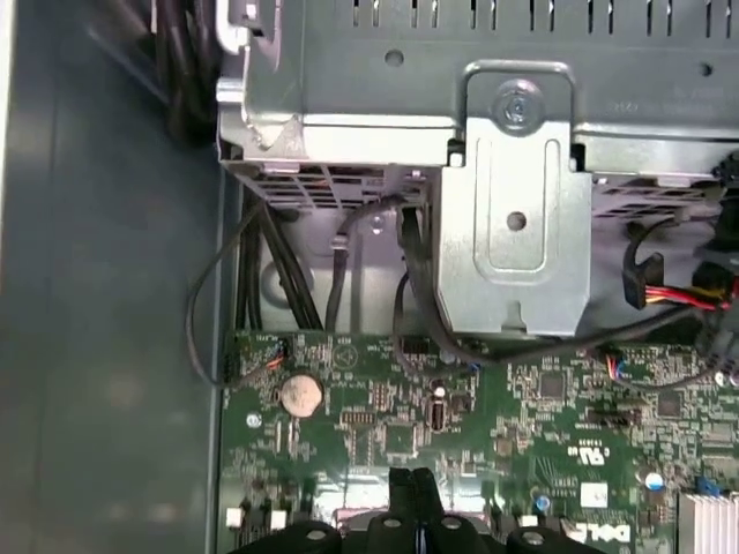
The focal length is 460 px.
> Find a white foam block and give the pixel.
No white foam block visible.
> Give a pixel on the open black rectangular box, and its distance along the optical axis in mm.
Open black rectangular box not visible.
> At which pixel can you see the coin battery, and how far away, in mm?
(303,396), 219 mm
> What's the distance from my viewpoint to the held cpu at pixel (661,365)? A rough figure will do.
Not in frame.
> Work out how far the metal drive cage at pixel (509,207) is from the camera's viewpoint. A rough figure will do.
Around 144 mm.
